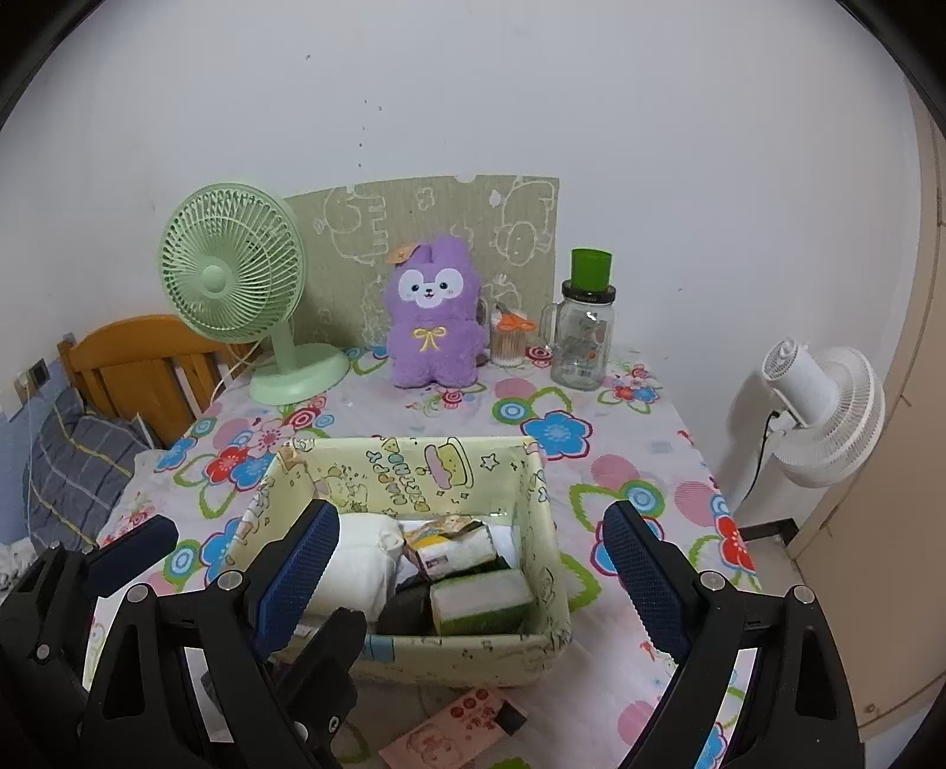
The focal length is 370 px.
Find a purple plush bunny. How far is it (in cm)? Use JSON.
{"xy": [435, 314], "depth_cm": 46.9}
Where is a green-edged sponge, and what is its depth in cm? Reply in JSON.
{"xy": [479, 601], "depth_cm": 17.3}
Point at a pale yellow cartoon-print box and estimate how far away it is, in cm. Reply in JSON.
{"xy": [535, 491], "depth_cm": 21.9}
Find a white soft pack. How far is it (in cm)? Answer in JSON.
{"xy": [355, 562], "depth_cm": 23.5}
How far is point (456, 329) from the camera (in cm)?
47.4
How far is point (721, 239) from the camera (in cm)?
46.7
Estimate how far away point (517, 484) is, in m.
0.266
